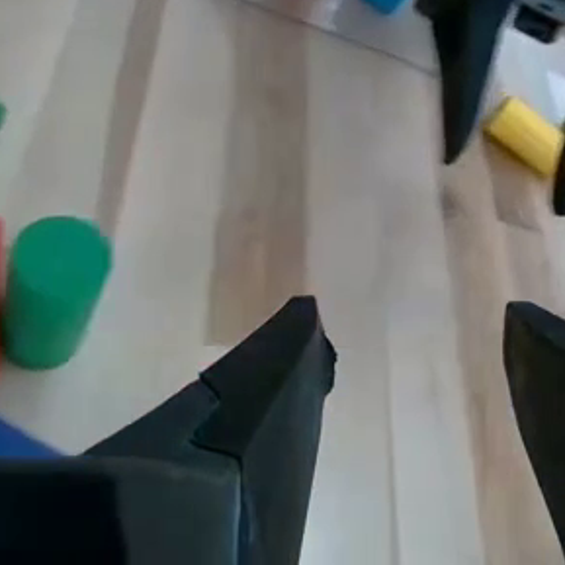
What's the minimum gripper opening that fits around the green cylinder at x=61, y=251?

0.026 m

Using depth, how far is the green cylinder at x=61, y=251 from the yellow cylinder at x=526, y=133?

0.322 m

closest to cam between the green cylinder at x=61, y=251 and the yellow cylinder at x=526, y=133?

the green cylinder

